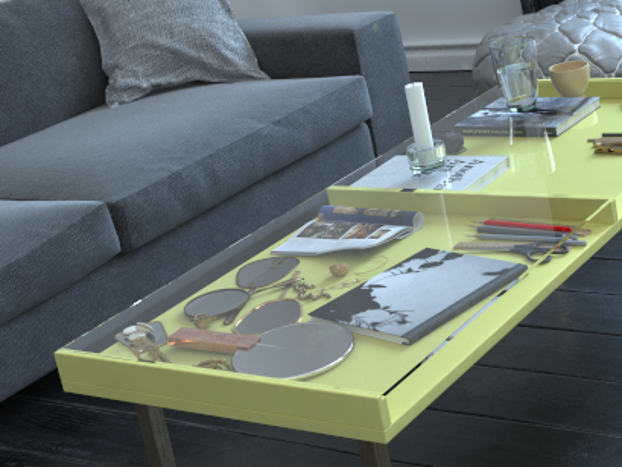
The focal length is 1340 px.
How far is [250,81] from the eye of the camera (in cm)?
374

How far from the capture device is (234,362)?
37.0 feet

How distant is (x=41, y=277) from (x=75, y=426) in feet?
1.00

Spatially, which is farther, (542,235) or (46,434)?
(542,235)

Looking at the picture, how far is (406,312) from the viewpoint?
429 inches

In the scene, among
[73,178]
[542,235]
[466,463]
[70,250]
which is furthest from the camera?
[542,235]

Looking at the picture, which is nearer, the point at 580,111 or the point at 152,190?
the point at 152,190

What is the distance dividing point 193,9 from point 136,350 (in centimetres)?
806

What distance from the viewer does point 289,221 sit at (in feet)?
40.1

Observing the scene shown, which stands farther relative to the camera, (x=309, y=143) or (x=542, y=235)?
(x=542, y=235)

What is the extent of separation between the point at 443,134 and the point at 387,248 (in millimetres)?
1528

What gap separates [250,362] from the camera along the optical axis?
11.2 meters

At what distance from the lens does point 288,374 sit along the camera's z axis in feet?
36.4

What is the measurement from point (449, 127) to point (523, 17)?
826 centimetres

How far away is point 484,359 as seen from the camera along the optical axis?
2.66 meters

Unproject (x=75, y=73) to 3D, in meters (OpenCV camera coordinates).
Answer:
(-0.65, -0.45, 3.77)

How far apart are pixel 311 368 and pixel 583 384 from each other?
28.3 ft

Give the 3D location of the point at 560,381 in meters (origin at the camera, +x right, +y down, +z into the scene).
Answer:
(0.47, 0.27, 2.50)

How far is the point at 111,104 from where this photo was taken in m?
3.75

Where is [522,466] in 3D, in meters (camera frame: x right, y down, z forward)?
(0.35, 0.39, 2.25)

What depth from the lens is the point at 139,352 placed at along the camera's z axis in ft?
37.9

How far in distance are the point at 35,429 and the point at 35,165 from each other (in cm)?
73

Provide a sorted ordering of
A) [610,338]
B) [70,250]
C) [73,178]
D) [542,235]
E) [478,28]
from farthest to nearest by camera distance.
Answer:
[542,235]
[478,28]
[73,178]
[70,250]
[610,338]
